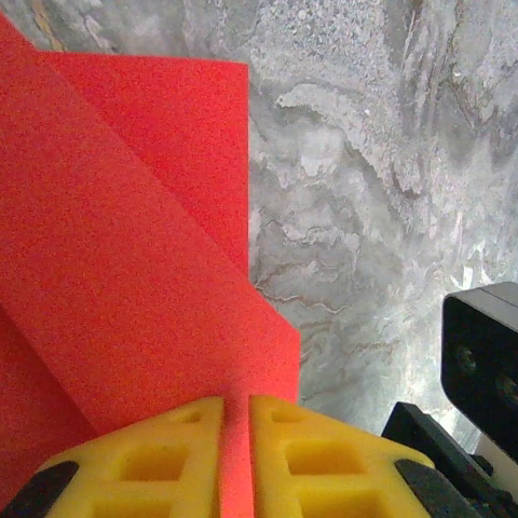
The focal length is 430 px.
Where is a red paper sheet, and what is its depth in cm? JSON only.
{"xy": [145, 323], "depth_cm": 7.1}
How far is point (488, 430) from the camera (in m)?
0.136
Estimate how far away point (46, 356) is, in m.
0.062
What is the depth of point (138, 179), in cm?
6.5
